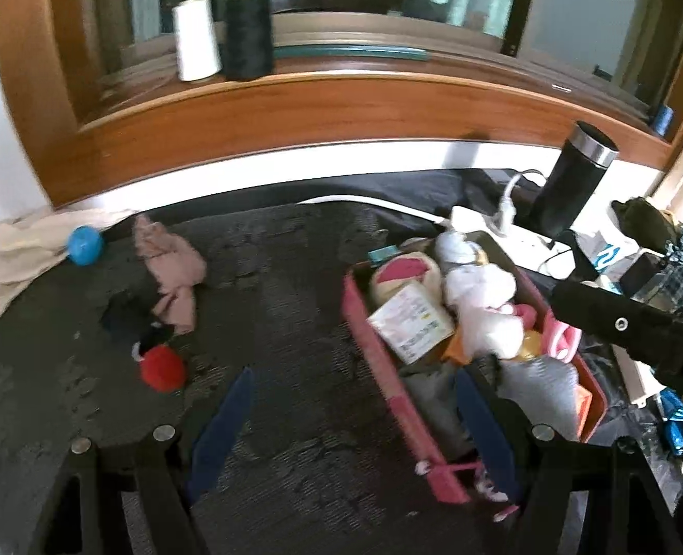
(1) Which has more distance from the camera: the spot at x=489, y=182 or the spot at x=142, y=131?
Solution: spot at x=489, y=182
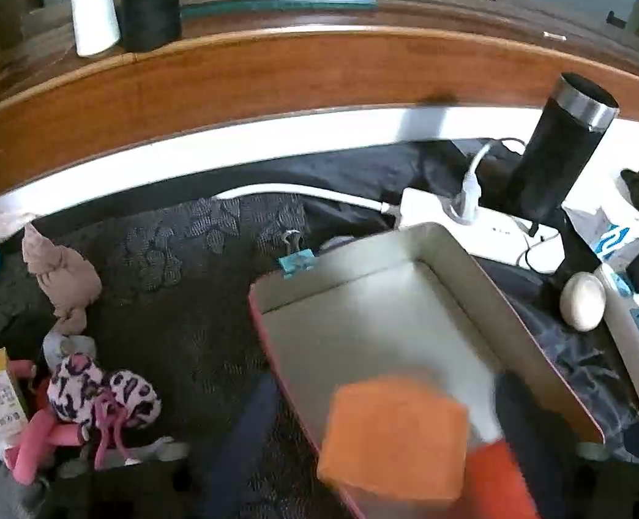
(2) Which has more distance from the camera: the spot at x=363, y=333 or the spot at x=85, y=237?
Solution: spot at x=85, y=237
